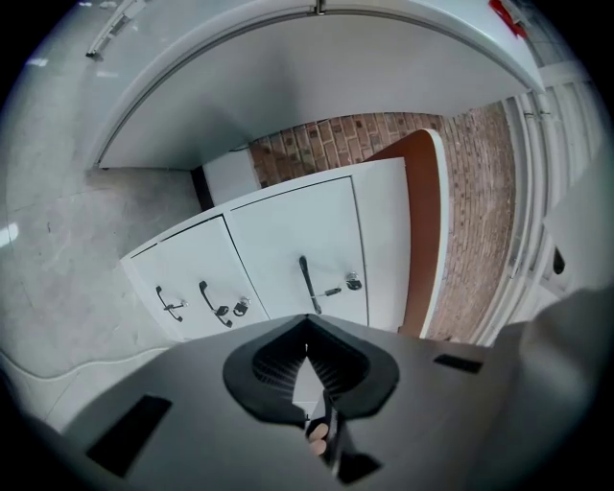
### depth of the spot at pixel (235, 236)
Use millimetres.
approximately 197 mm

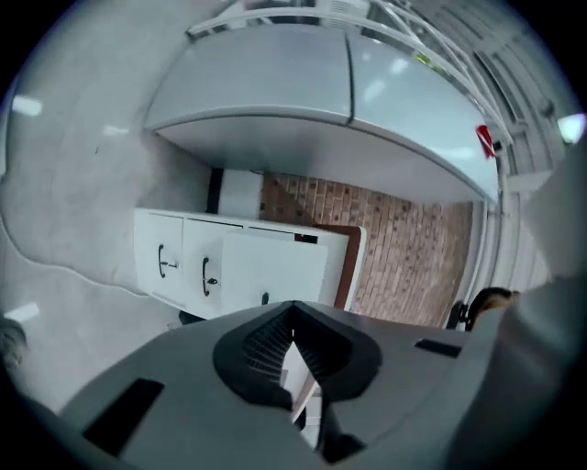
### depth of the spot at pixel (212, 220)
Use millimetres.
approximately 328 mm

